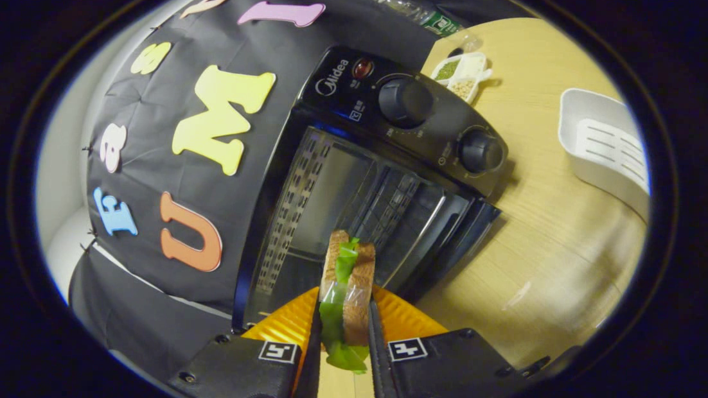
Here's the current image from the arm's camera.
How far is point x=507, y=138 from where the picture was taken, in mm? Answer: 180 mm
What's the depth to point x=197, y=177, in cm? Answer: 51.6 cm
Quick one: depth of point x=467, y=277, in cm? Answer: 17.6 cm
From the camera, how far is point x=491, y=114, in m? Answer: 0.210 m
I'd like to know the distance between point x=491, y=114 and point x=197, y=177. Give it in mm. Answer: 747 mm
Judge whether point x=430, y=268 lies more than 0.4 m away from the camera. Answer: No
